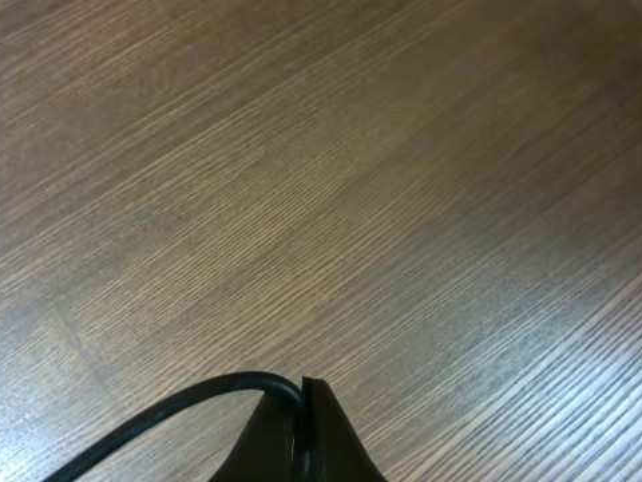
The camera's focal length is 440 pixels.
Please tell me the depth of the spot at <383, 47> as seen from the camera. The depth is 301 millimeters.
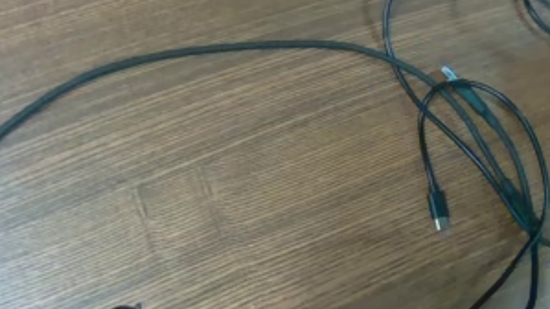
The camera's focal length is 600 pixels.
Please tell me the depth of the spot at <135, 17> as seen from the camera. The depth is 361 millimeters.
